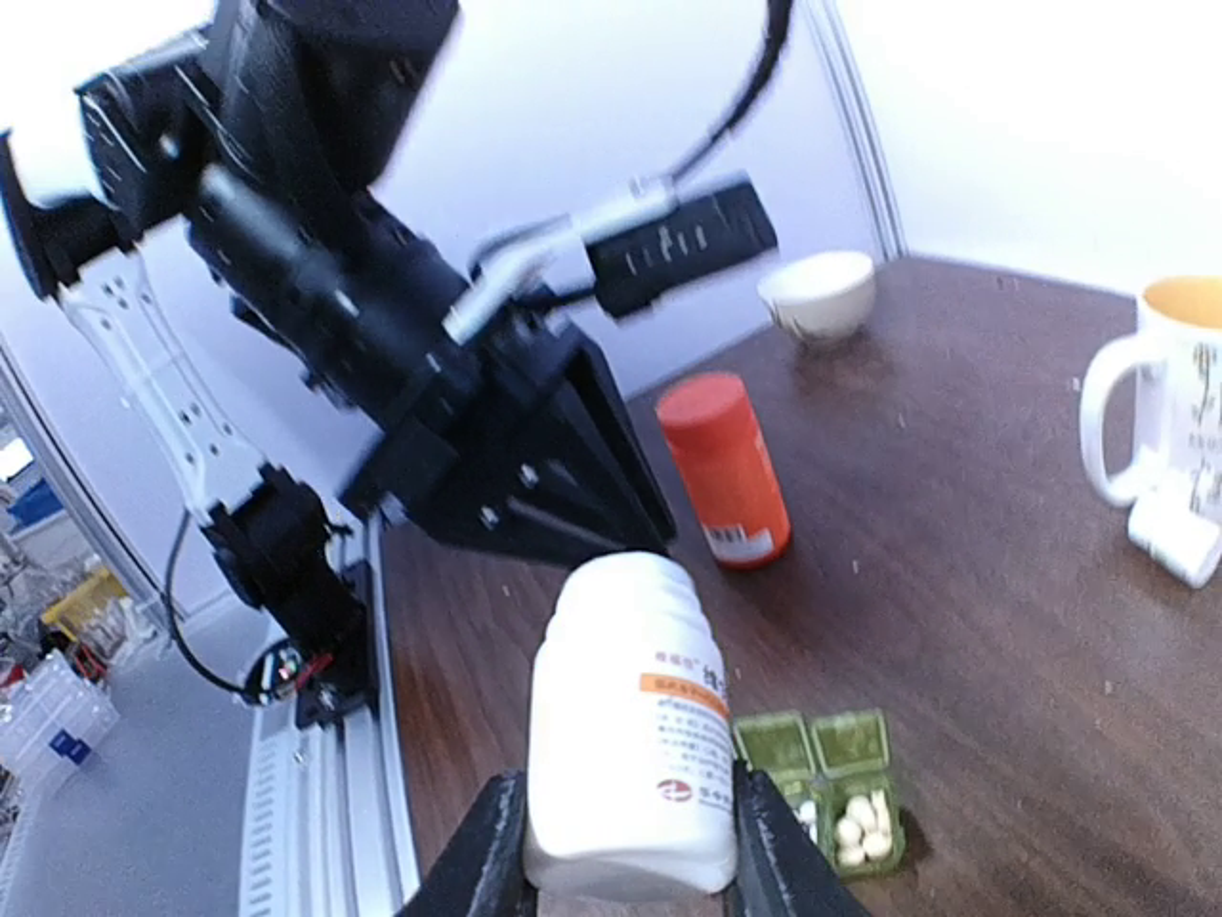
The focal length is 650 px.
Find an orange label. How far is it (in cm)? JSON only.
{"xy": [669, 686], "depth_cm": 8.8}
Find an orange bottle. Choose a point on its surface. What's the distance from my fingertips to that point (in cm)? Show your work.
Where the fingertips would meet: at (630, 801), depth ≈ 9.2 cm
Orange bottle: at (707, 415), depth ≈ 33.7 cm
Forward = object depth − fingertip depth = 33.7 − 9.2 = 24.5 cm
Right of the fingertips ≈ 4.4 cm
Down from the fingertips ≈ -7.5 cm
Straight-line distance = √(forward² + right² + down²) = √(24.5² + 4.4² + (-7.5)²) = 26.0 cm
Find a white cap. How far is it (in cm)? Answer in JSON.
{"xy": [1180, 539], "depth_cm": 23.1}
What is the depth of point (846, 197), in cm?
75.9
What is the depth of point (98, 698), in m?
0.469
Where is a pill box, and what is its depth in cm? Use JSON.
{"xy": [825, 759], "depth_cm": 22.6}
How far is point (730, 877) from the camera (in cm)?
7.3
